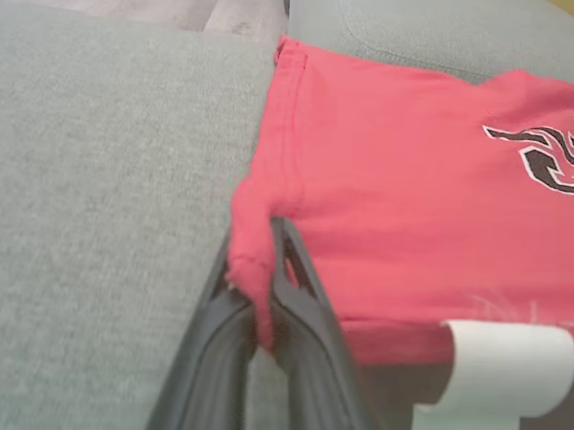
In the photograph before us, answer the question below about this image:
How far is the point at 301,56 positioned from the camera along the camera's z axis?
0.300 m

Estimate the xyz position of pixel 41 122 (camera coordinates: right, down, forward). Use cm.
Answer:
(-11.8, -4.5, 20.9)

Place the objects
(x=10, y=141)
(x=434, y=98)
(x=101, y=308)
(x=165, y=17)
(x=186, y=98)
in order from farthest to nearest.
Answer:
(x=165, y=17)
(x=434, y=98)
(x=186, y=98)
(x=10, y=141)
(x=101, y=308)

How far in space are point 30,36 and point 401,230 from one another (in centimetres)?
27.6

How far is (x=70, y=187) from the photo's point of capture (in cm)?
17.9

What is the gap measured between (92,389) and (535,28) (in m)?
0.763

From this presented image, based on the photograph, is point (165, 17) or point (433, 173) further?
point (165, 17)

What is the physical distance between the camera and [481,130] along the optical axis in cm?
26.6

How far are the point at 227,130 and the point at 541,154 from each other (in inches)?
6.81

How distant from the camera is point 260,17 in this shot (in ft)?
5.254

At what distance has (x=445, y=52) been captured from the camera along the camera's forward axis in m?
0.567

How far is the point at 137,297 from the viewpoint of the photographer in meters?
0.149

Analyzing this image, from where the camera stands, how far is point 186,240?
6.71 inches

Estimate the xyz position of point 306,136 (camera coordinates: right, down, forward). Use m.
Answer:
(0.009, -0.038, 0.217)

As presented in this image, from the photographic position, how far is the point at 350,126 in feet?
0.777

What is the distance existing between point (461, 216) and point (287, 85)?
13.1 cm

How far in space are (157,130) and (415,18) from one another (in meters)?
0.509

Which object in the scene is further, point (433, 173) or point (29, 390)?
point (433, 173)

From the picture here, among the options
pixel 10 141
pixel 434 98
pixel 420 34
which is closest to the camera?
pixel 10 141

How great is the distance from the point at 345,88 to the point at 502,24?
0.503m

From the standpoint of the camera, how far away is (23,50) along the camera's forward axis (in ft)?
0.875

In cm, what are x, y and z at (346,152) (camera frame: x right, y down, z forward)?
(2.8, -2.9, 20.9)

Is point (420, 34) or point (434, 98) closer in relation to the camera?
point (434, 98)
